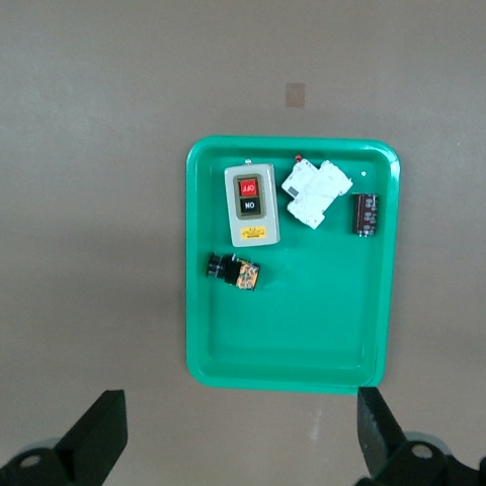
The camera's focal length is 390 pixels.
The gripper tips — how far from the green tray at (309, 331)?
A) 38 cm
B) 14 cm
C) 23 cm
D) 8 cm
A
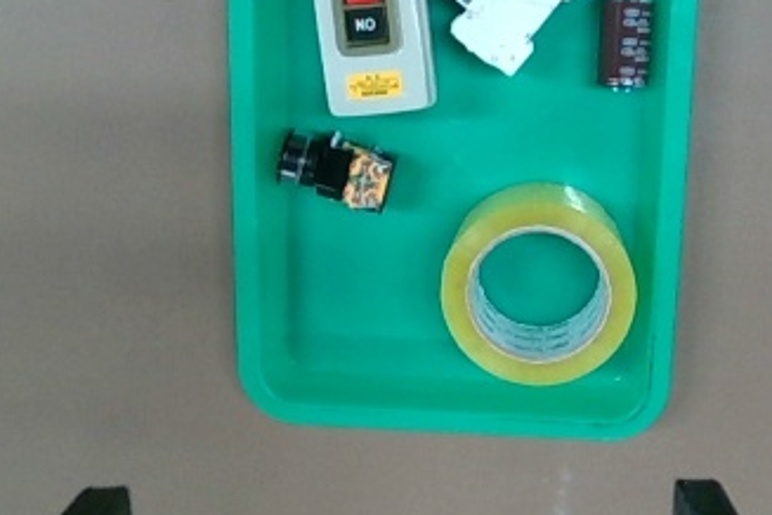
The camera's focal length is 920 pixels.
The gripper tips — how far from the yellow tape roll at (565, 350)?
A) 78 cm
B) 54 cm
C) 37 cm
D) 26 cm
C
